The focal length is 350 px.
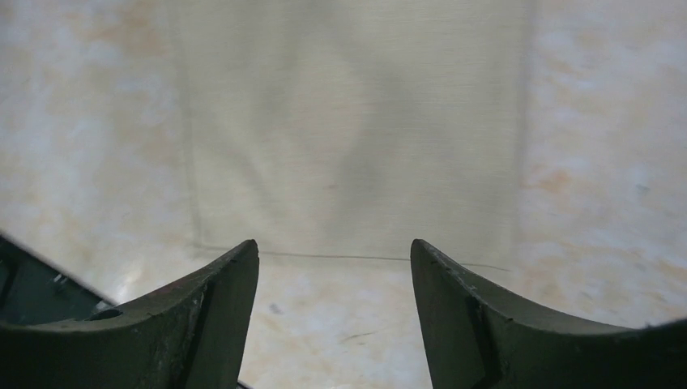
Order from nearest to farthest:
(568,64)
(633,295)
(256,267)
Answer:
(256,267) → (568,64) → (633,295)

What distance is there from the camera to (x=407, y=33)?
0.771 ft

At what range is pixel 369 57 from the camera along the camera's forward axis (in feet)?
0.79

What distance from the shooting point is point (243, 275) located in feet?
0.41

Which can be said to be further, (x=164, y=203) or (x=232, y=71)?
(x=164, y=203)

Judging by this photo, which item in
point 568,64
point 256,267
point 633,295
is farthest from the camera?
point 633,295

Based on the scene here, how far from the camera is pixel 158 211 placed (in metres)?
0.28

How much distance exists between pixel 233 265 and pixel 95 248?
255 millimetres

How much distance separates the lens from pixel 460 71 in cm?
23.6

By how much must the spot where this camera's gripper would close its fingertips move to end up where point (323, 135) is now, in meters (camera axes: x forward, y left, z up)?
(0.105, 0.011, 0.065)

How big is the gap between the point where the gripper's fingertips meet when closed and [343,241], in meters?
0.12

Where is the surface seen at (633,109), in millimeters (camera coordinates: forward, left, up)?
(228, -191, 58)

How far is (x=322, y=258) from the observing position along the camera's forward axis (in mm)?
273

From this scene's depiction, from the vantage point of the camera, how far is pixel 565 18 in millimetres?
223

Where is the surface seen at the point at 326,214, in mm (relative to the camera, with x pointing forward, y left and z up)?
(265, 13, -13)

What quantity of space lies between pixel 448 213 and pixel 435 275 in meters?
0.15

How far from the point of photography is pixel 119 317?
6.9 cm

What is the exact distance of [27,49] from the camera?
0.27 m

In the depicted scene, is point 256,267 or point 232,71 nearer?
point 256,267

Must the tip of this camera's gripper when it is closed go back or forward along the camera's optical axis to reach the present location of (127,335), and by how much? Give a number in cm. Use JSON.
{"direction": "back", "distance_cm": 9.2}

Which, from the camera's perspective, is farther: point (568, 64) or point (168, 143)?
point (168, 143)

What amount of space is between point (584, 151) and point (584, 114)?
24 millimetres

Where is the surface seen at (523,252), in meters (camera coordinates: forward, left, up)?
(0.254, -0.131, -0.040)

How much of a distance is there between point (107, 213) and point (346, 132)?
0.21m

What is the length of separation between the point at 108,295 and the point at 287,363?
0.546 ft

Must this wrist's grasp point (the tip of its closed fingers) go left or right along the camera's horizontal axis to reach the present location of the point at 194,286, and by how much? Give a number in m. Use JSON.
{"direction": "left", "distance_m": 0.035}

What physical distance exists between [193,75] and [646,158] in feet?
1.06
